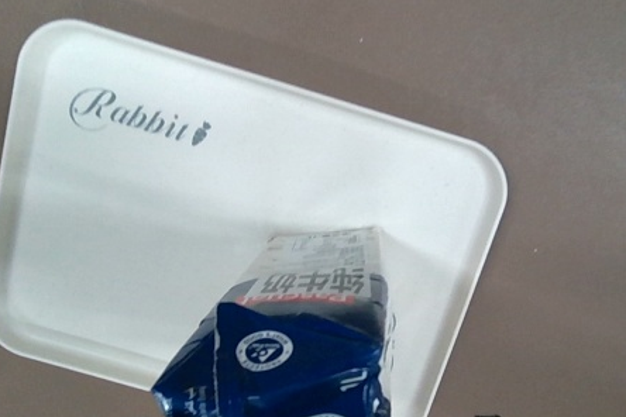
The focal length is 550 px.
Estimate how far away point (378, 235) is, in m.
0.34
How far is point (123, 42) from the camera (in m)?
0.33
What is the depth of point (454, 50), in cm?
32.9
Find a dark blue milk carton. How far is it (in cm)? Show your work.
Location: (271, 397)
Endpoints: (157, 398), (387, 394)
Apparent size = sqrt((387 - 157)^2 + (398 - 394)^2) = 230 px
Actual size ≈ 6.9 cm
Depth = focal length * actual size / apparent size = 550 * 6.9 / 230 = 16.5 cm
